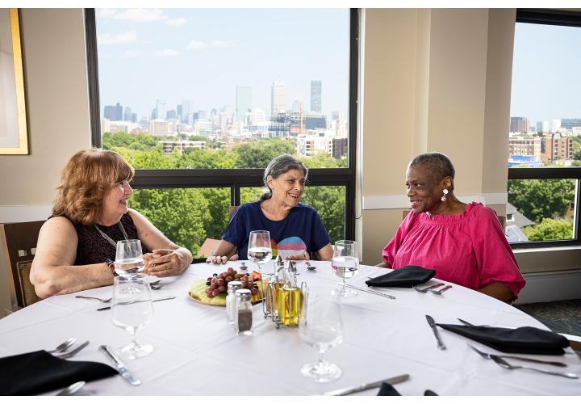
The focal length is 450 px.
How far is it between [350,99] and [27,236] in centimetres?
241

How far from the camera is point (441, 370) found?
100 cm

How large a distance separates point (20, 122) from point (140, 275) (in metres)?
1.83

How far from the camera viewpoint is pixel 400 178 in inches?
136

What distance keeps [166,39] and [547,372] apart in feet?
10.2

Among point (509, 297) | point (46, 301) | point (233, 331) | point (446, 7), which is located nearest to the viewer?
point (233, 331)

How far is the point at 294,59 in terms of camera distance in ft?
11.3

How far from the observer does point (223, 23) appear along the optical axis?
3318 mm

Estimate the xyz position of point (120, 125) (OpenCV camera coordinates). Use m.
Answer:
(-1.23, -0.55, 3.21)

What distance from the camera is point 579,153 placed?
155 inches

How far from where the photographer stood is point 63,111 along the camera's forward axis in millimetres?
2936

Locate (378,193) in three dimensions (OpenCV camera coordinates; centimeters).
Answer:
(68, -7, 345)

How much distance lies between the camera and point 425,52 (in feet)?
10.8

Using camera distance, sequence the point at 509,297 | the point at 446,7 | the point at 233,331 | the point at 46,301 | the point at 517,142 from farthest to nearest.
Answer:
the point at 517,142 → the point at 446,7 → the point at 509,297 → the point at 46,301 → the point at 233,331

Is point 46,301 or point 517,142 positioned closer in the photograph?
point 46,301

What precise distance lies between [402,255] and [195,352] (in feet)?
4.29

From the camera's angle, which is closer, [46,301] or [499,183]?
[46,301]

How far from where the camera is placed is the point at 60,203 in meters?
1.87

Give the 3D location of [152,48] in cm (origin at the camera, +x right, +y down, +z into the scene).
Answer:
(-100, -111, 323)

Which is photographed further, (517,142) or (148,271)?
(517,142)

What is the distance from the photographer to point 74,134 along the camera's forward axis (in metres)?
2.97

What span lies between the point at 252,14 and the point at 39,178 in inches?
75.3

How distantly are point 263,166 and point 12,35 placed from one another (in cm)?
184
